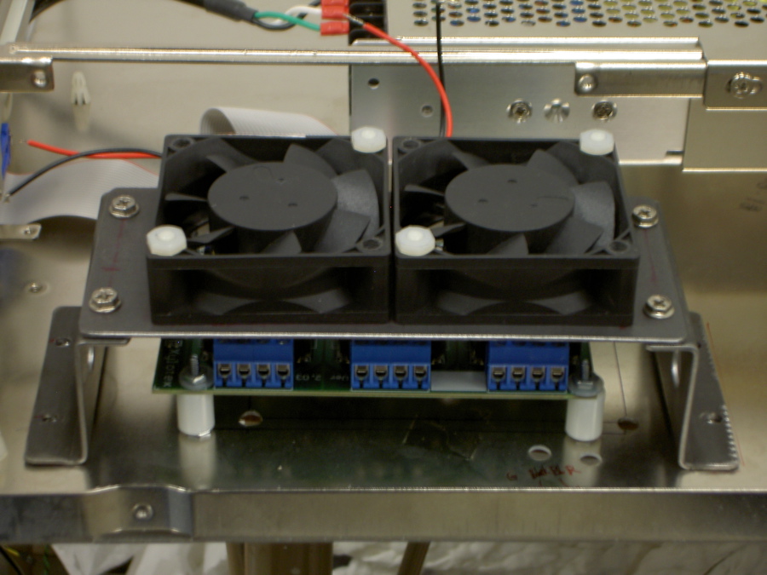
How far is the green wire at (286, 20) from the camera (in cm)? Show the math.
Endpoints: (254, 18), (319, 25)
True size: about 2.2 cm
Apparent size = sqrt((319 - 254)^2 + (25 - 18)^2) = 65 px
Focal length: about 1970 px
Distance = focal length * true size / apparent size = 1970 * 2.2 / 65 = 66.7 cm
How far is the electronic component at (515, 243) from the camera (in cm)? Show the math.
Endpoints: (395, 255), (638, 255)
True size: about 6.4 cm
Apparent size = 638 - 395 = 243 px
Distance = focal length * true size / apparent size = 1970 * 6.4 / 243 = 51.9 cm
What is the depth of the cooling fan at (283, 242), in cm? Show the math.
Endpoints: (147, 257), (390, 257)
True size: about 6.4 cm
Apparent size = 390 - 147 = 243 px
Distance = focal length * true size / apparent size = 1970 * 6.4 / 243 = 51.9 cm
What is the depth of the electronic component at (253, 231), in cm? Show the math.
Endpoints: (147, 257), (390, 257)
True size: about 6.4 cm
Apparent size = 390 - 147 = 243 px
Distance = focal length * true size / apparent size = 1970 * 6.4 / 243 = 51.9 cm
